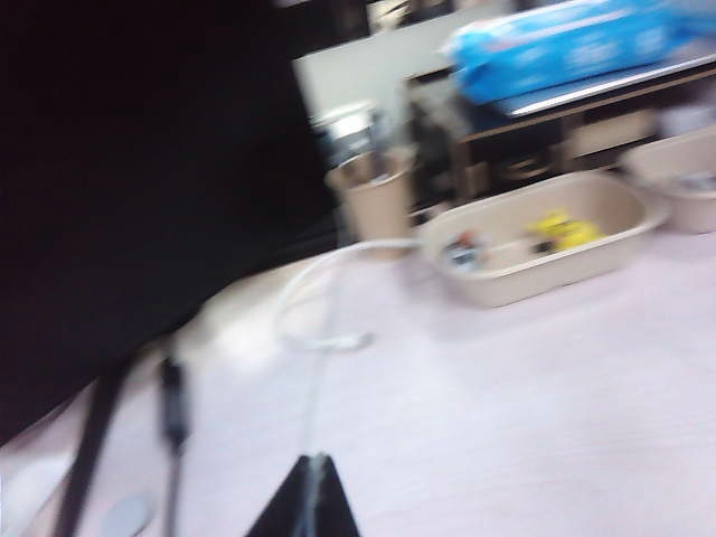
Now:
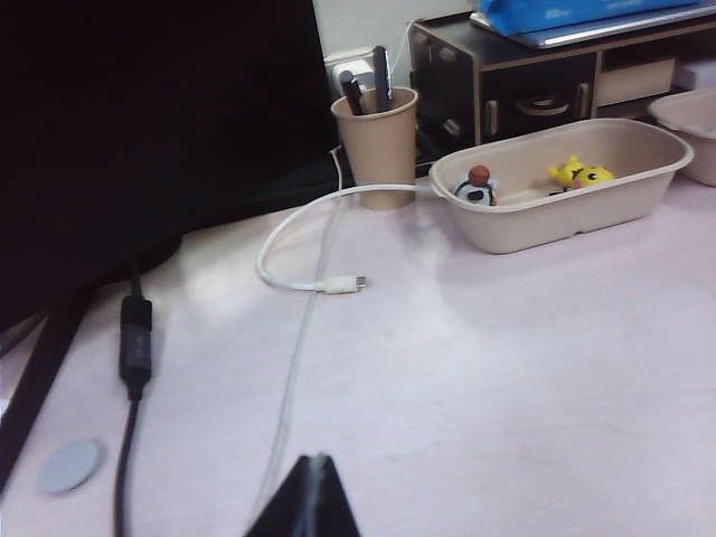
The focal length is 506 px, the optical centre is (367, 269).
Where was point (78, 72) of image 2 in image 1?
[114, 183]
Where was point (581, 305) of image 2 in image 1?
[557, 360]
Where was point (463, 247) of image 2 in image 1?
[456, 302]
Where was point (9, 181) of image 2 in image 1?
[62, 280]
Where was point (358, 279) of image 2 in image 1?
[363, 337]
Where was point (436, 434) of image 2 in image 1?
[429, 487]
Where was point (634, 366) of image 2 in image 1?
[600, 420]
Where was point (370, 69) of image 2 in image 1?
[367, 127]
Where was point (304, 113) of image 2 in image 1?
[310, 181]
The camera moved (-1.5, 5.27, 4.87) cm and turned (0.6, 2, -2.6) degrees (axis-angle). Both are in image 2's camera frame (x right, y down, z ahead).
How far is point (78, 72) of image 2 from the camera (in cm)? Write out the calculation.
Same point in image 1: (114, 183)
Lens distortion: small
With the camera's turn undone = (114, 183) rotated by (-0.6, -2, 2.6) degrees = (96, 175)
Parallax in y = 175 − 72 = 103 px
Pixels from centre = 175 − 269 = -94 px
Depth = (focal length × move down − pixels from centre × move ahead) / parallax = (506 × 5.27 − (-94) × 4.87) / 103 = (2666.62 − (-457.78)) / 103 = 3124.4 / 103 = 30.3 cm
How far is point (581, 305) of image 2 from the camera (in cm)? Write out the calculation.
Same point in image 1: (557, 360)
Lens distortion: small
With the camera's turn undone = (557, 360) rotated by (-0.6, -2, 2.6) degrees = (533, 372)
Parallax in y = 372 − 305 = 67 px
Pixels from centre = 372 − 269 = 103 px
Depth = (focal length × move down − pixels from centre × move ahead) / parallax = (506 × 5.27 − 103 × 4.87) / 67 = (2666.62 − 501.61) / 67 = 2165.01 / 67 = 32.3 cm
